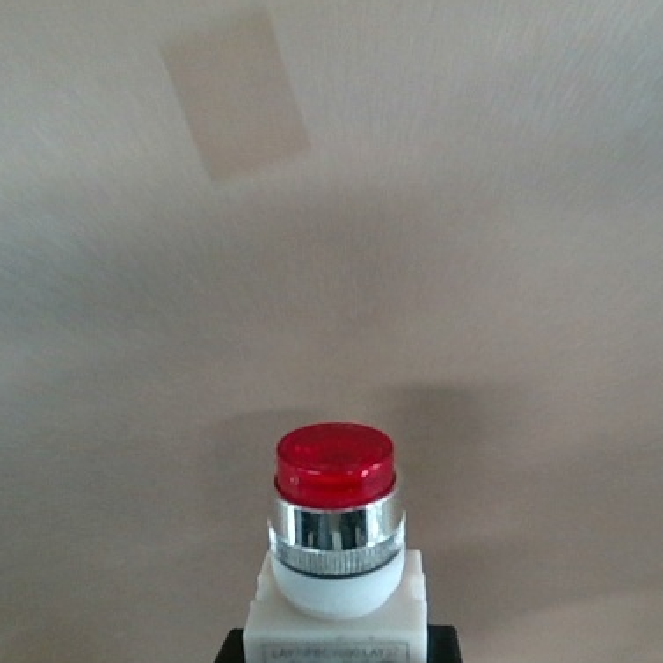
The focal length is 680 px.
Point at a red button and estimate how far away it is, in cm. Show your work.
Pixel: (335, 463)
Opposite edges: (278, 466), (393, 466)
Span in pixels = 393 - 278 = 115 px
Actual span: about 2.2 cm
Distance from the camera = focal length * actual span / span in pixels = 680 * 2.2 / 115 = 13.0 cm
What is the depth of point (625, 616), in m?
0.184
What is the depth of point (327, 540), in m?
0.127
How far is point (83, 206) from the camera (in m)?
0.145
